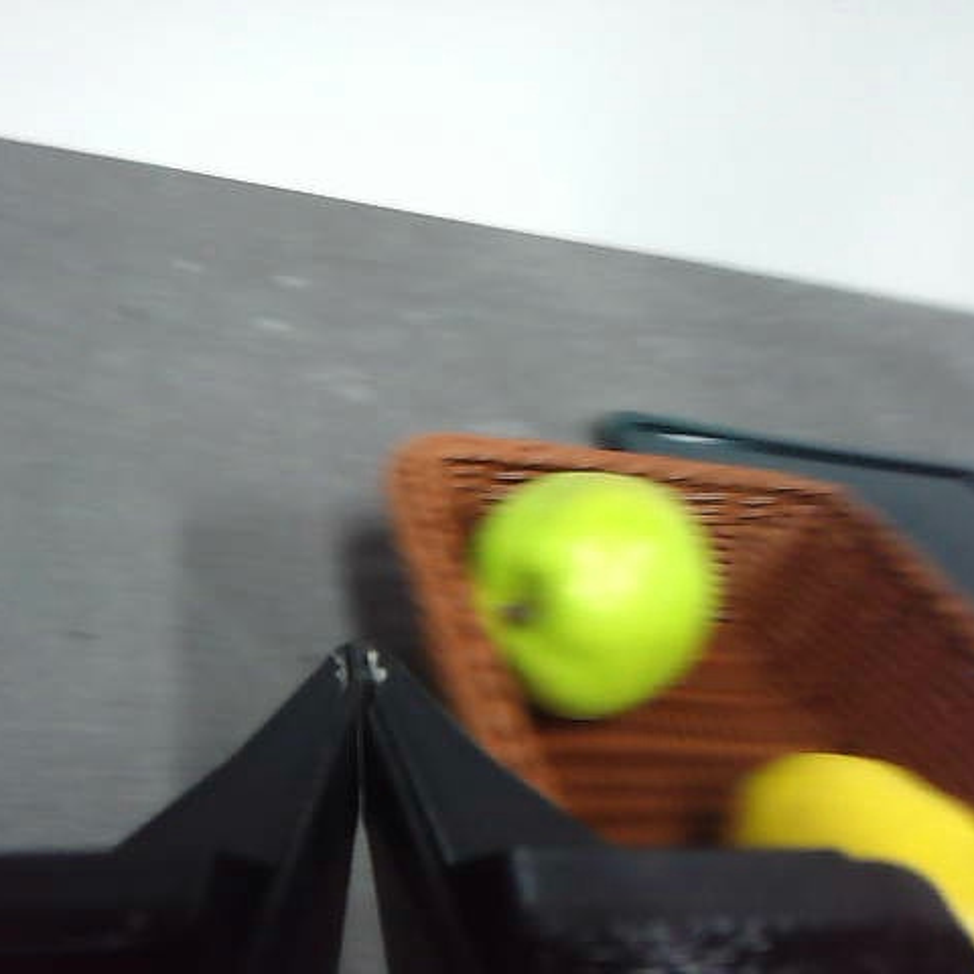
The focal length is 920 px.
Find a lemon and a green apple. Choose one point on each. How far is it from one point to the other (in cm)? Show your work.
Lemon: at (871, 818), depth ≈ 21.5 cm
Green apple: at (593, 589), depth ≈ 25.0 cm
Gap in the image plane ≈ 7.4 cm
Depth gap = 25.0 − 21.5 = 3.5 cm
Total distance = √(gap in the image plane² + depth gap²) = √(7.4² + 3.5²) = 8.2 cm
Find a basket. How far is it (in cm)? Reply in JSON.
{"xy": [832, 632], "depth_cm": 33.3}
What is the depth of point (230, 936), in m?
0.06
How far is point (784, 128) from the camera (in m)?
0.77
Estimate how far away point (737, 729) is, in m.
0.31
